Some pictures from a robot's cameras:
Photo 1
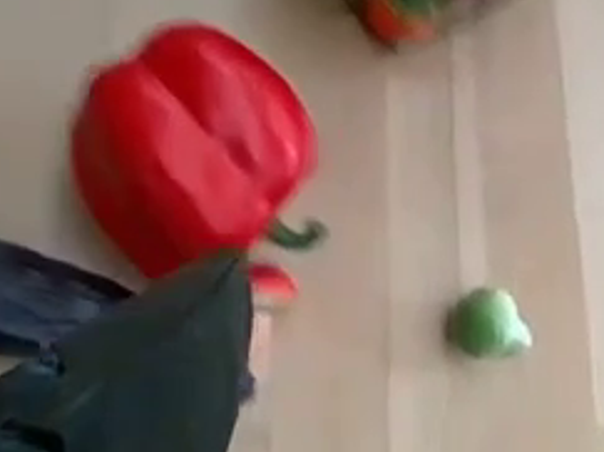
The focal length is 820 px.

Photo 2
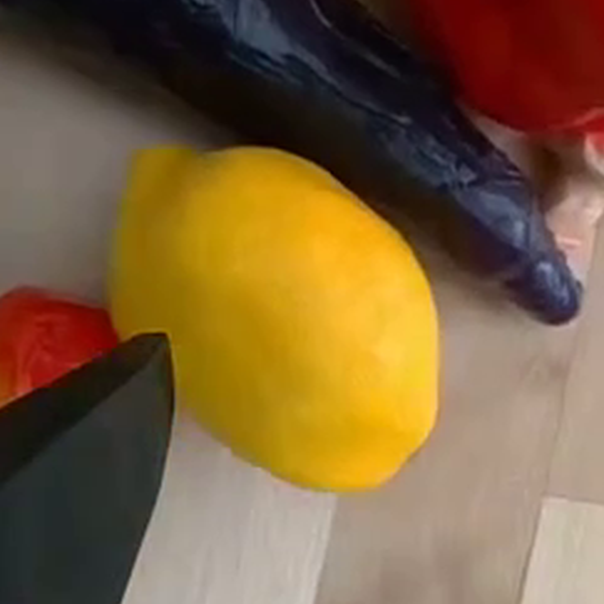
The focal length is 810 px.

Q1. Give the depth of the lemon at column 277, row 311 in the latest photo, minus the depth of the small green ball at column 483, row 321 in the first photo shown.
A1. -192mm

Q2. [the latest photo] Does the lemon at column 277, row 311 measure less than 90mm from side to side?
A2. yep

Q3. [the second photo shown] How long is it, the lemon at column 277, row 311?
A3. 70mm

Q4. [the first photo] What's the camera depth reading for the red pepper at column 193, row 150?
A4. 254mm

